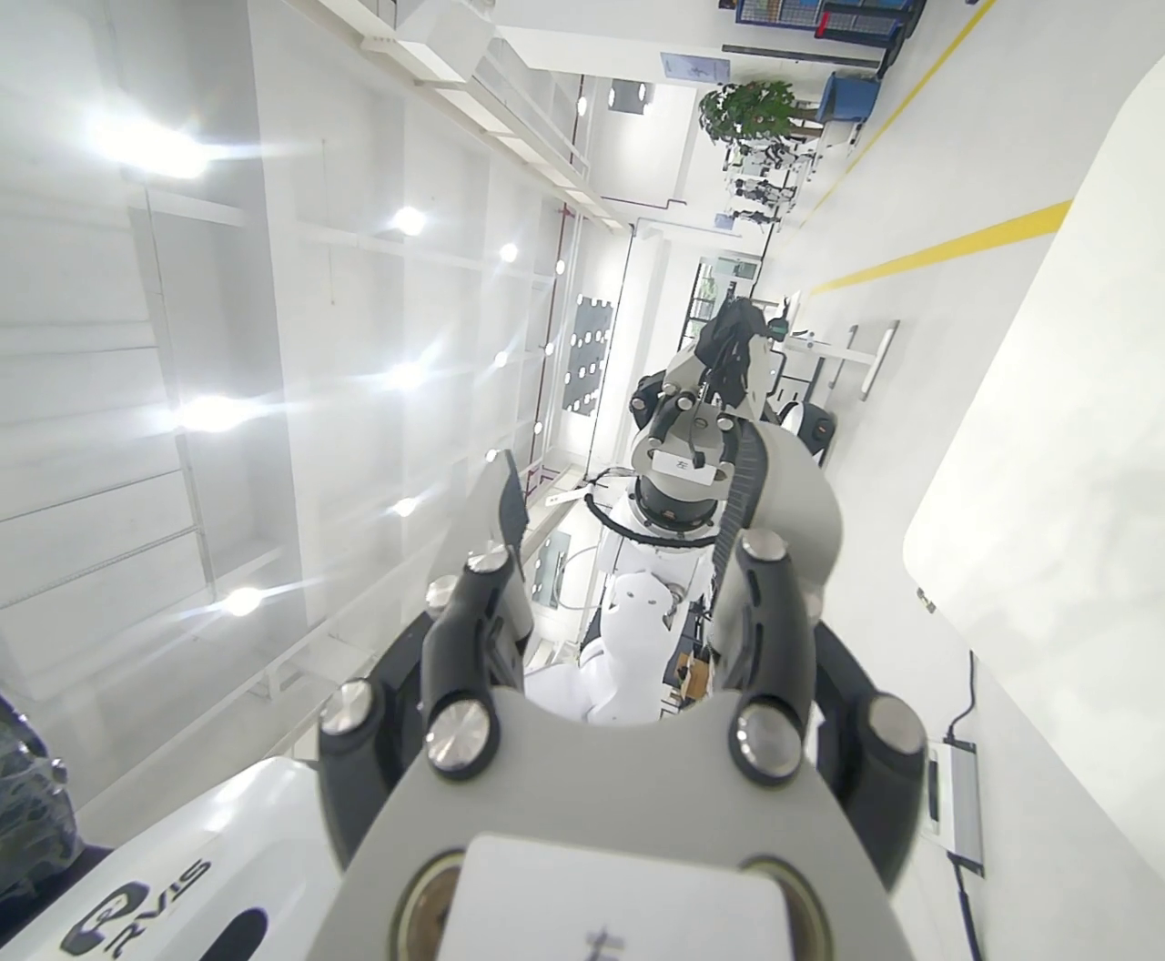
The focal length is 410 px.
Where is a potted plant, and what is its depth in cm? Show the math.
Pixel: (738, 111)
Opposite edges: (700, 114), (797, 108)
Size in pixels = √((797 - 700)² + (114 - 108)²) = 97 px
Real size ≈ 105.7 cm
Depth = focal length × real size / size in pixels = 410 × 105.7 / 97 = 446.8 cm
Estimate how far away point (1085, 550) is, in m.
0.330
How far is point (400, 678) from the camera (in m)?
0.076
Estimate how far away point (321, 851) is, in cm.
31.7
